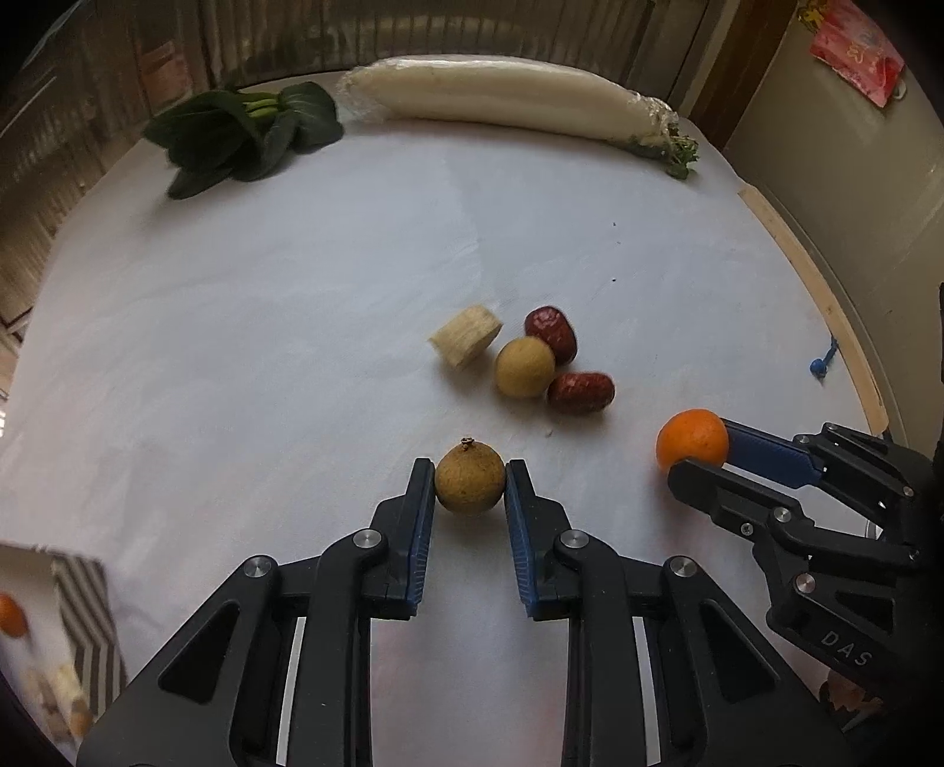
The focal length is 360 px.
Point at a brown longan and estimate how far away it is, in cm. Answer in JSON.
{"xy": [469, 479], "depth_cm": 10.7}
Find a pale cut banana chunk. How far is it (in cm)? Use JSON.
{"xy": [466, 343], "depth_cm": 13.9}
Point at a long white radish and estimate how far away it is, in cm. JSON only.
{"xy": [500, 101], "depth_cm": 23.0}
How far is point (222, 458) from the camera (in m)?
0.12
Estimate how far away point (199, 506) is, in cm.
11.5
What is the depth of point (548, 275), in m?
0.19
